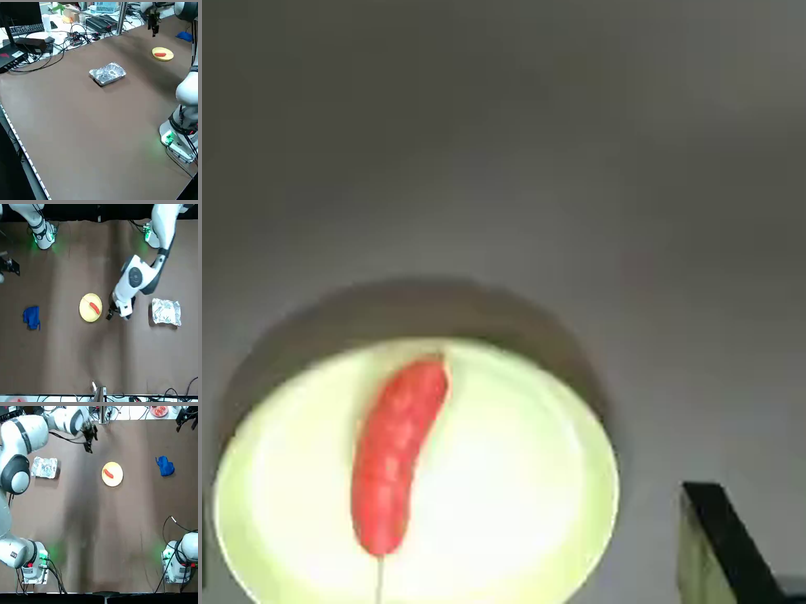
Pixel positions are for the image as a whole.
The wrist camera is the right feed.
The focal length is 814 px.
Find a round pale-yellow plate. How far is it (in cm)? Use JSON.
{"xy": [529, 504], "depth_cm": 40.8}
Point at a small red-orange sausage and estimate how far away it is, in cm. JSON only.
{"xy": [397, 456], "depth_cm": 37.1}
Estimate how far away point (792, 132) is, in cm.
34.3
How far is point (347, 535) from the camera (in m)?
0.405
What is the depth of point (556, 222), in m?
0.346
